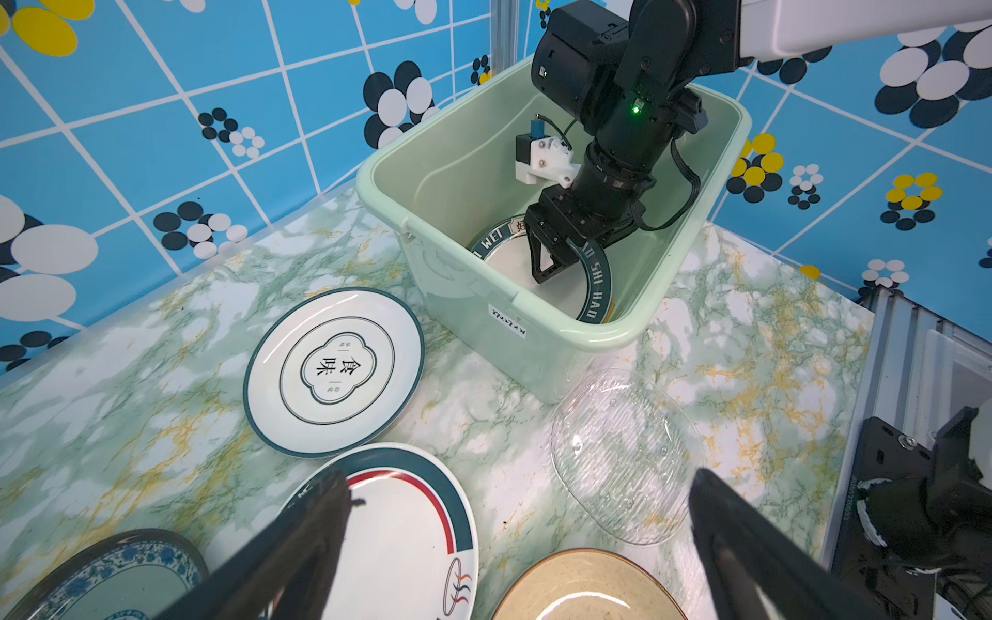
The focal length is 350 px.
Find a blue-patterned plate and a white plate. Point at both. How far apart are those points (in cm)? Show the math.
Blue-patterned plate: at (125, 577), depth ≈ 27.9 cm
White plate: at (336, 367), depth ≈ 38.7 cm
Offset across the image ≈ 17.3 cm
Depth offset = 38.7 − 27.9 = 10.8 cm
Total distance = √(offset across the image² + depth offset²) = √(17.3² + 10.8²) = 20.4 cm
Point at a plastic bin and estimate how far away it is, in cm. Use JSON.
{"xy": [439, 186], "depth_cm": 36.5}
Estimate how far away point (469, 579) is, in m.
0.28
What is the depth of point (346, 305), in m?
0.42
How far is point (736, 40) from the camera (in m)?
0.19
